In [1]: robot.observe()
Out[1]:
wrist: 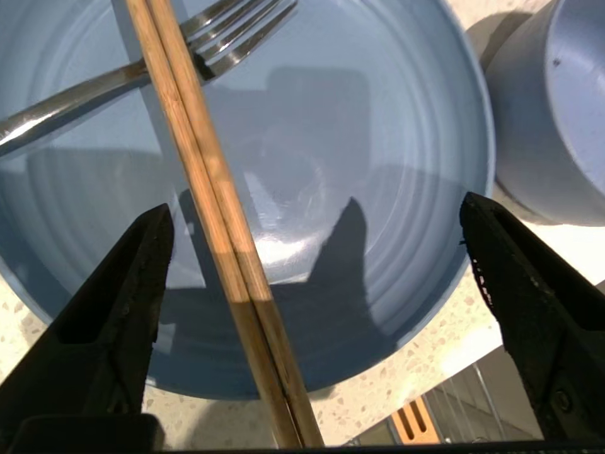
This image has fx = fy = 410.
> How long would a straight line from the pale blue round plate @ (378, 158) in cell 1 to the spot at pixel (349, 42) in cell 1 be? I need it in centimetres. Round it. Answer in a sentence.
The distance separating the pale blue round plate @ (378, 158) in cell 1 and the spot at pixel (349, 42) in cell 1 is roughly 6 cm.
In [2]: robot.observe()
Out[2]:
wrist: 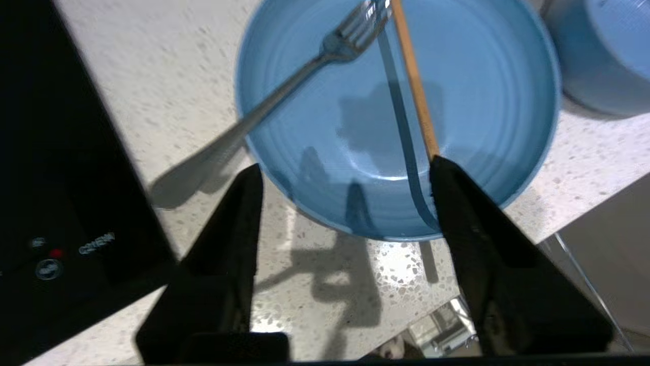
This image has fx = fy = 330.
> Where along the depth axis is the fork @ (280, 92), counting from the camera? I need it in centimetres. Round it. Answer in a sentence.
In camera coordinates, the fork @ (280, 92) has a depth of 21 cm.
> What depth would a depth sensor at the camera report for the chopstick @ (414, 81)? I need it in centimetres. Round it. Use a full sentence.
The distance from the camera to the chopstick @ (414, 81) comes out to 20 cm.
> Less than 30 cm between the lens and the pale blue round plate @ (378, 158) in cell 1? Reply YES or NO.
YES
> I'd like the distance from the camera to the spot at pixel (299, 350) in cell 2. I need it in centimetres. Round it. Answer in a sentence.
The distance from the camera to the spot at pixel (299, 350) in cell 2 is 21 cm.
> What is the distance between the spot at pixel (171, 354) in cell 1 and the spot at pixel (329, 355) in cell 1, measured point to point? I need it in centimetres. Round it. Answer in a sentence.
The 3D distance between the spot at pixel (171, 354) in cell 1 and the spot at pixel (329, 355) in cell 1 comes to 6 cm.
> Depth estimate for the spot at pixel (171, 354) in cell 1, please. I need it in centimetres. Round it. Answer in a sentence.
The spot at pixel (171, 354) in cell 1 appears at a camera distance of 15 cm.
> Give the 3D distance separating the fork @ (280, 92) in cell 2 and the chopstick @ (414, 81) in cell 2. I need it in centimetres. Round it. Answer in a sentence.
The fork @ (280, 92) in cell 2 and the chopstick @ (414, 81) in cell 2 sit about 9 cm from each other.
